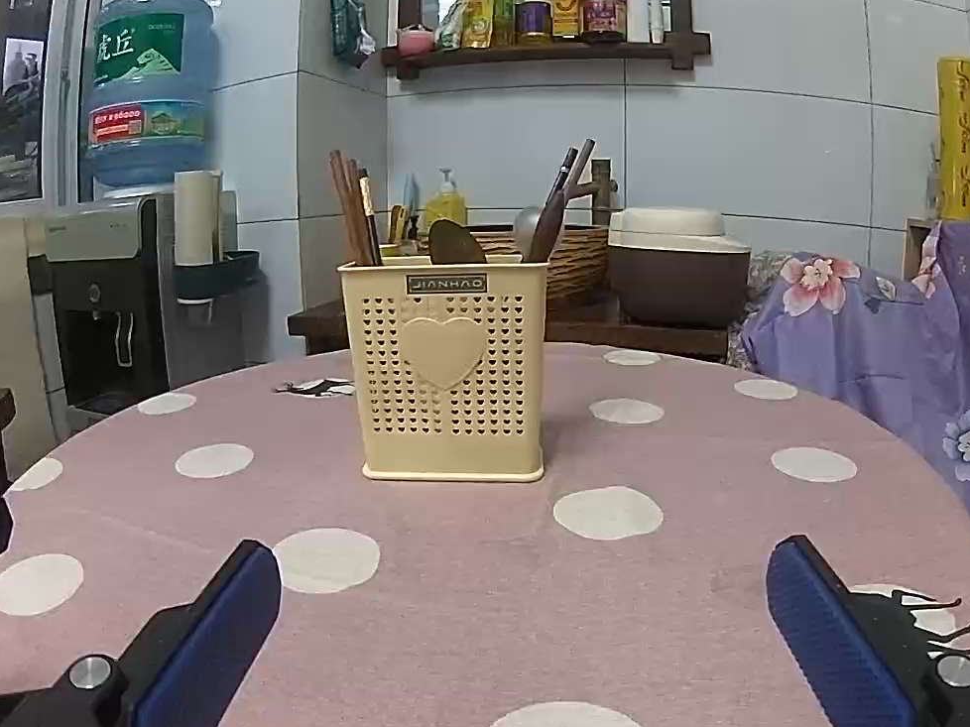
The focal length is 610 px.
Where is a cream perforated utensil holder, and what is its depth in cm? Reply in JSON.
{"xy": [447, 344], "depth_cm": 41.0}
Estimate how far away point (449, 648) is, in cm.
26.3
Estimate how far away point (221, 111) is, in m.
1.099
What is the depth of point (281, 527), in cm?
36.7
